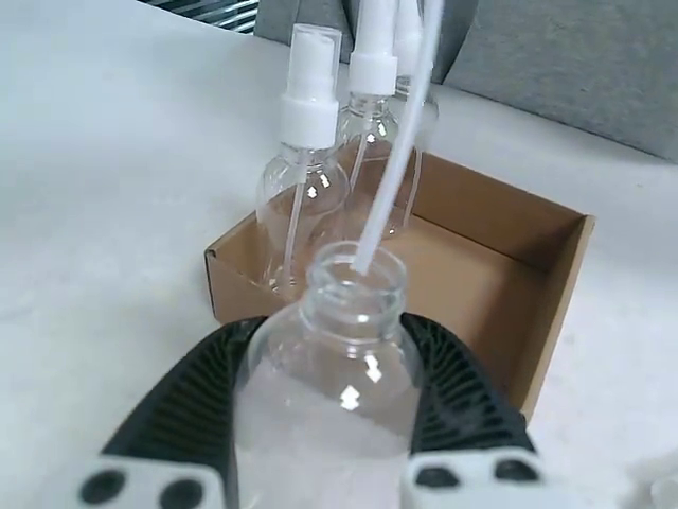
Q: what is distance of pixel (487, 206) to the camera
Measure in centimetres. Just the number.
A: 32.1
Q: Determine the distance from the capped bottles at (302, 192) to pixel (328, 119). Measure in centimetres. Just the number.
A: 3.4
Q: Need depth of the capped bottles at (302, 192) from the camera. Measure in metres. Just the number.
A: 0.208
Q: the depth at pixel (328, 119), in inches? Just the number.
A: 7.6
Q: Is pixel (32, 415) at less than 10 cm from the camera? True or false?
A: False
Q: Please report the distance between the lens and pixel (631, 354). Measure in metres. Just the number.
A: 0.301
